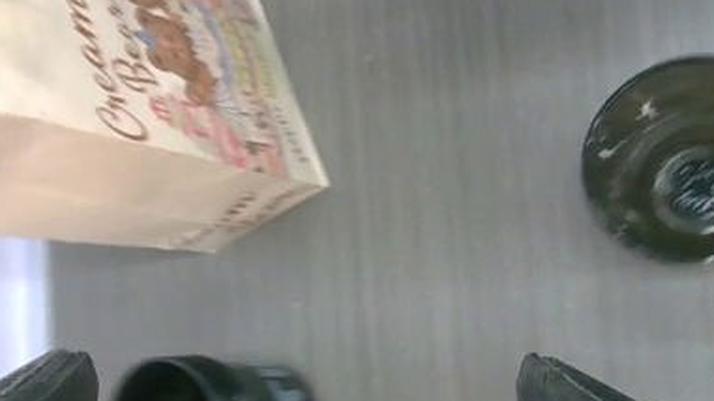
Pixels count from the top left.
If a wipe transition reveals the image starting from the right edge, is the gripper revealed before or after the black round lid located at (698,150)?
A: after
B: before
A
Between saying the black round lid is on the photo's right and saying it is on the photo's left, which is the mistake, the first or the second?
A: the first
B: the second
B
